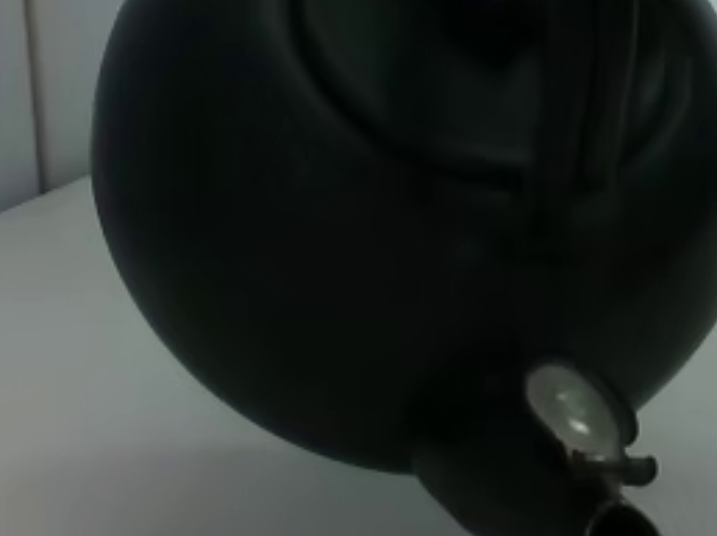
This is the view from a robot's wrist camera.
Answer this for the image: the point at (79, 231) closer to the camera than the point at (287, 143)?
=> no
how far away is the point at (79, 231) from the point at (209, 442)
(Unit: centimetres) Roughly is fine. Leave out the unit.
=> 15
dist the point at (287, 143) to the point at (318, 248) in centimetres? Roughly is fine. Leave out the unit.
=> 2
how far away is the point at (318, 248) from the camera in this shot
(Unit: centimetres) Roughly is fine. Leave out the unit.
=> 27
